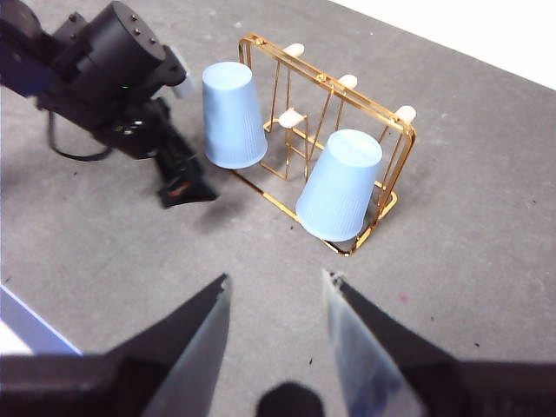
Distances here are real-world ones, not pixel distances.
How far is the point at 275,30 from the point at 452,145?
1.289 feet

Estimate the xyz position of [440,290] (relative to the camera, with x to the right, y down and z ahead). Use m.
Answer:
(0.184, 0.099, 0.467)

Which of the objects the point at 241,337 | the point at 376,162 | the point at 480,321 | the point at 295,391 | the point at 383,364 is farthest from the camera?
the point at 480,321

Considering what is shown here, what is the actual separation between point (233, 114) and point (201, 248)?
0.164 metres

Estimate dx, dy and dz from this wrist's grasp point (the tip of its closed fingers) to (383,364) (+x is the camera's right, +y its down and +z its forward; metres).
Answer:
(0.021, 0.007, -0.050)

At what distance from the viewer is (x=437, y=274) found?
479 millimetres

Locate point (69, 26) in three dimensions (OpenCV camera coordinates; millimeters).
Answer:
(-173, -145, 315)

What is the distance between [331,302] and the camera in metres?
0.121

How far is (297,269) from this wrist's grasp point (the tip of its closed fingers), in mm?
341

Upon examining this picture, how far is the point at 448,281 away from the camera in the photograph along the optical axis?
1.558 ft

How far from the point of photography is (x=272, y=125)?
60.4cm

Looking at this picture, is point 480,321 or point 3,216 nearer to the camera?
point 480,321

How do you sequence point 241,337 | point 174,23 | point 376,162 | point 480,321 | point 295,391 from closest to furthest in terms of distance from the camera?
point 295,391, point 376,162, point 241,337, point 480,321, point 174,23

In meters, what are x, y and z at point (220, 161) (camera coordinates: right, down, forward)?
(-0.081, -0.058, 0.489)

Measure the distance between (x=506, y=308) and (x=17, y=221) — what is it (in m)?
0.592

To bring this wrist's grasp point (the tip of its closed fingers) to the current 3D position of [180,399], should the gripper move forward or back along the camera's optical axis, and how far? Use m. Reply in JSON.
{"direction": "back", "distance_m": 0.053}

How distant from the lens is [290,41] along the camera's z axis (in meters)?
0.734

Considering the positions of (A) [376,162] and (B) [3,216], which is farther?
(B) [3,216]

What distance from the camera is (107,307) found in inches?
16.79

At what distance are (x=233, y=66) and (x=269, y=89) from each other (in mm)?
230

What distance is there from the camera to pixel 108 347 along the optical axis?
40.4cm

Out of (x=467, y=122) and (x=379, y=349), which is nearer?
(x=379, y=349)

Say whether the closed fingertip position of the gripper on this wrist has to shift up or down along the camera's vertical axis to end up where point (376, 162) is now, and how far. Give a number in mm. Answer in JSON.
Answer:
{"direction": "up", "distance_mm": 70}

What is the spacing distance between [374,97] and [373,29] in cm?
20.4

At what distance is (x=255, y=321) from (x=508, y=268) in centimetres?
32.0

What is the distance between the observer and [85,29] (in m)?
0.312

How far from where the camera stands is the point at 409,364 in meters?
0.077
